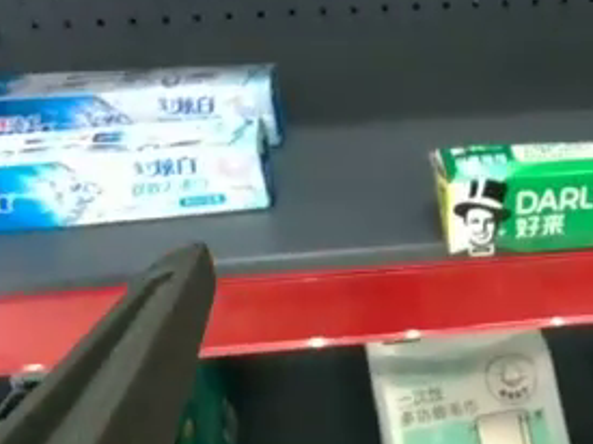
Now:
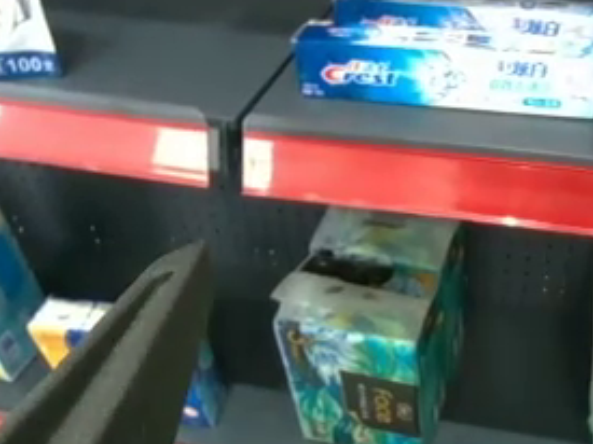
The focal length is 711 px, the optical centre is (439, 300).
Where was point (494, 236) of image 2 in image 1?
hidden
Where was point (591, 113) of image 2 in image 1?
[263, 202]
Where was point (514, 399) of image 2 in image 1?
out of view
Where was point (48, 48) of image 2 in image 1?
out of view
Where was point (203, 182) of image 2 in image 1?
out of view
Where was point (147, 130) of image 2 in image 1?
out of view
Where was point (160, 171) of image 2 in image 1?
out of view
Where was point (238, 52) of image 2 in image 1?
out of view
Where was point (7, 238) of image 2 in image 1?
out of view
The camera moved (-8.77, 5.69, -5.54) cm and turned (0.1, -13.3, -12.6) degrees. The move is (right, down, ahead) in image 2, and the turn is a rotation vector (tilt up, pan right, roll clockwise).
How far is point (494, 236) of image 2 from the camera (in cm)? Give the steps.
Same point in image 1: hidden, so can't triangulate
Depth ≈ 83.0 cm
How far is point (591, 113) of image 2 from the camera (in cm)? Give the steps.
Same point in image 1: (263, 202)
Lens distortion: small
With the camera's turn undone = (263, 202) rotated by (-0.1, 13.3, 12.6) degrees = (455, 189)
Parallax in x = 455 - 591 = -136 px
Pixels from centre = 455 - 439 = 16 px
Depth = (focal length * move right - pixels from centre * move ahead) / parallax = (711 * (-8.77) - 16 * (-5.54)) / (-136) = (-6235.47 - (-88.64)) / (-136) = -6146.83 / (-136) = 45.2 cm
